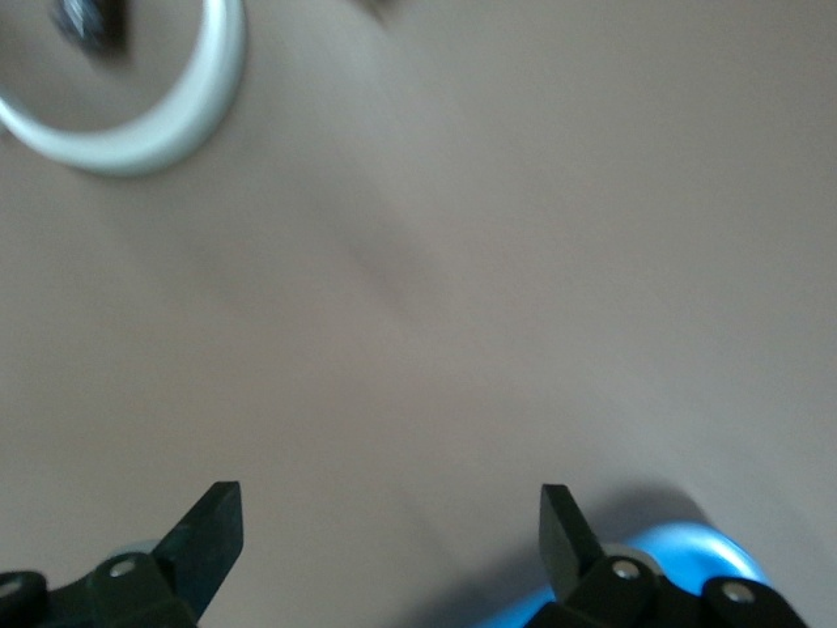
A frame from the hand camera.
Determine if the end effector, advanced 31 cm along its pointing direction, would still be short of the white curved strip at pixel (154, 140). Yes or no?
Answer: no
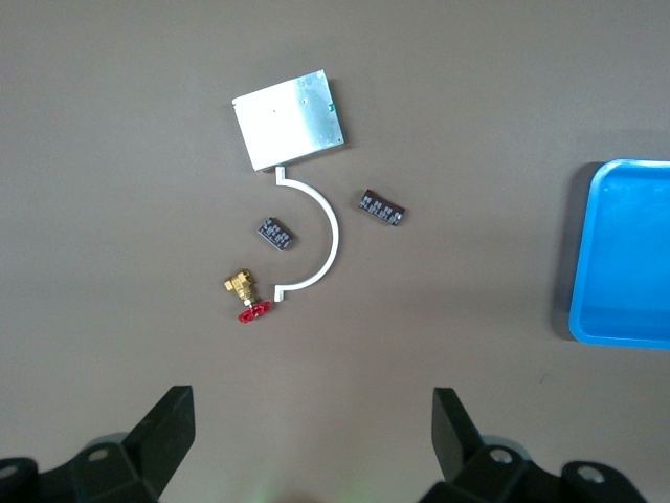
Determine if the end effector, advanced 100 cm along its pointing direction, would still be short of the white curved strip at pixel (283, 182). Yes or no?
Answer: no
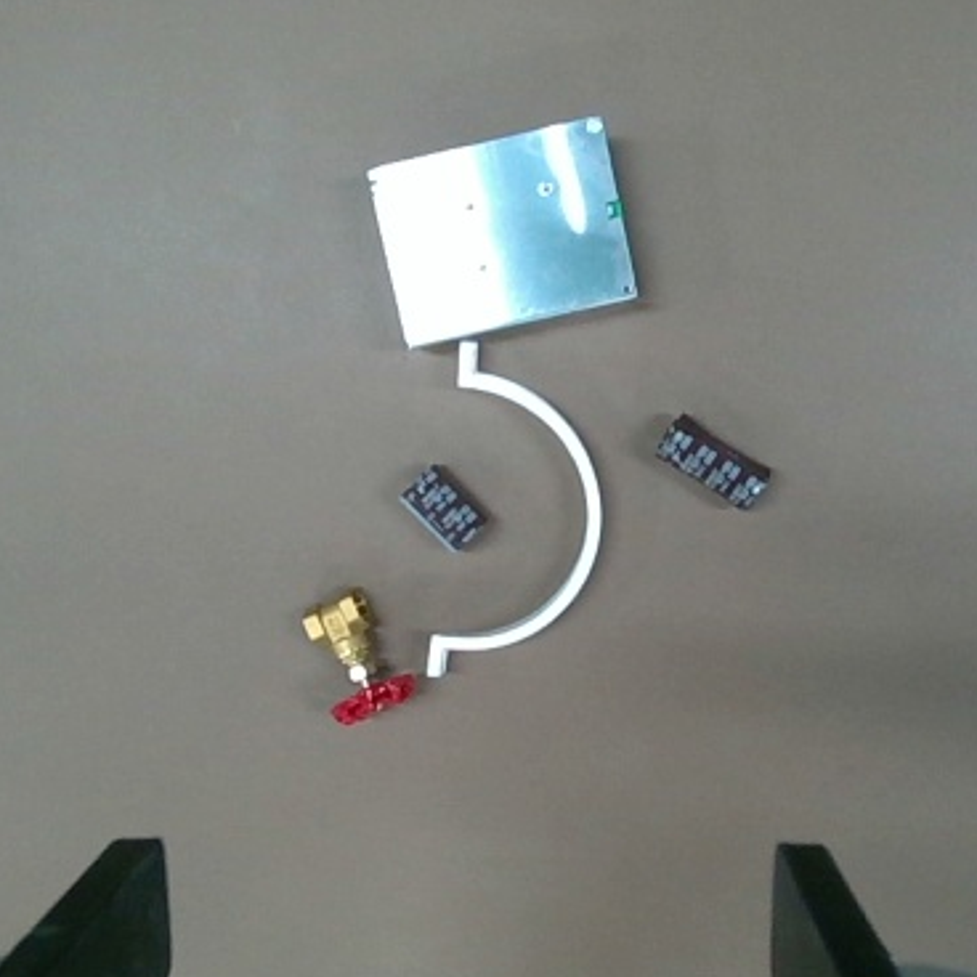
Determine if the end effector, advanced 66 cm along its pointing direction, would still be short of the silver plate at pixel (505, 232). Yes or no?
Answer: no
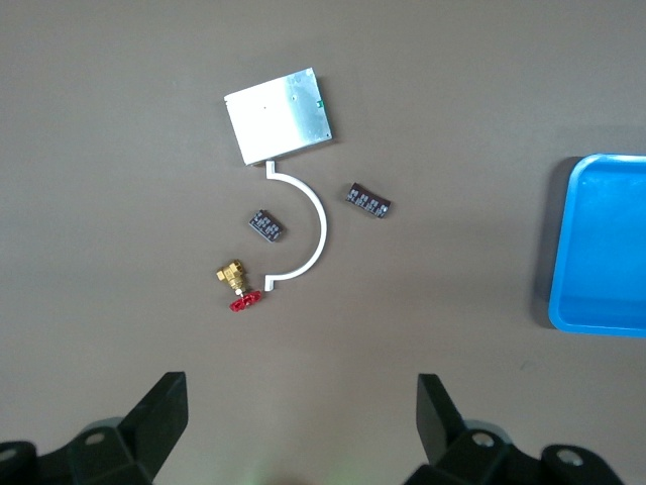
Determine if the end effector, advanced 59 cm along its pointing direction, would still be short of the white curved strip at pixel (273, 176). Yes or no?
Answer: no
